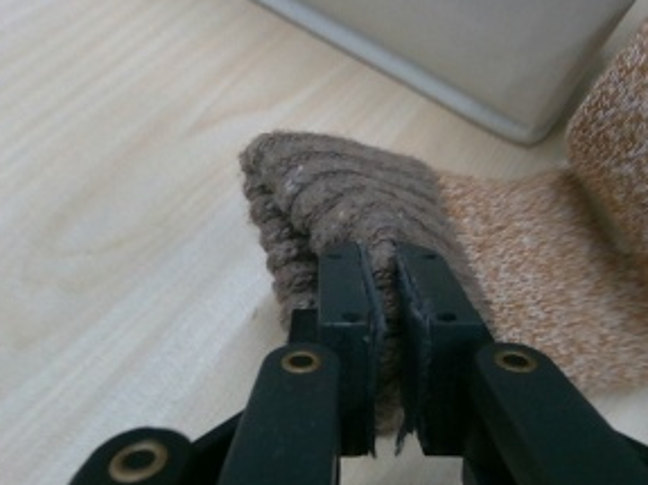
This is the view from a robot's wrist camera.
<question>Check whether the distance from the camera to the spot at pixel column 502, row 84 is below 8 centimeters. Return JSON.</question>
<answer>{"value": false}</answer>
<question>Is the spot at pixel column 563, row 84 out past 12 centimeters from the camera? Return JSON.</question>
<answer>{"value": true}</answer>
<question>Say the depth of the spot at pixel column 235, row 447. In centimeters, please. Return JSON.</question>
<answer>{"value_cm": 5.4}</answer>
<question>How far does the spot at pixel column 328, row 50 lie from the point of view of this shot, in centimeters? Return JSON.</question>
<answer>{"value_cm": 23.7}</answer>
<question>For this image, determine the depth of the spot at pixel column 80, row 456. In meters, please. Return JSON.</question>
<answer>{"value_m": 0.143}</answer>
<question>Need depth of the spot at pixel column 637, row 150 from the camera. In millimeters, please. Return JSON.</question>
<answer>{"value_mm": 168}</answer>
